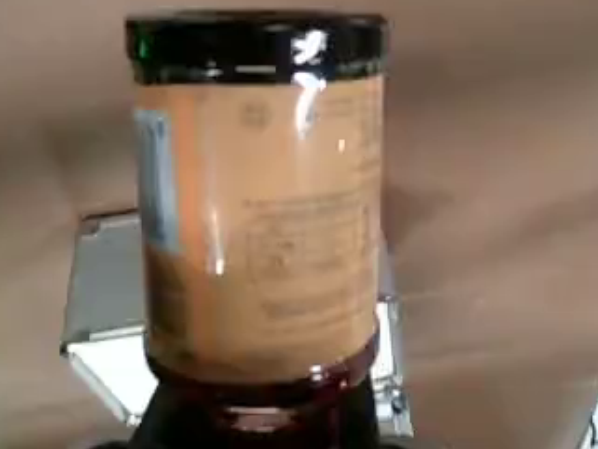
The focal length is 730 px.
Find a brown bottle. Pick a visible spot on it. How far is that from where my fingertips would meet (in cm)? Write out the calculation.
Where the fingertips would meet: pixel (270, 399), depth ≈ 15.6 cm
Brown bottle: pixel (258, 103), depth ≈ 10.4 cm
Ahead = object depth - fingertip depth = 10.4 - 15.6 = -5.2 cm
Right of the fingertips ≈ 0.1 cm
Down from the fingertips ≈ -5.9 cm
Total distance = √(ahead² + right² + down²) = √((-5.2)² + 0.1² + (-5.9)²) = 7.9 cm
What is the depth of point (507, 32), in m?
0.492
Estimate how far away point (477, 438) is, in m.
1.125
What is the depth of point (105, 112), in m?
0.511
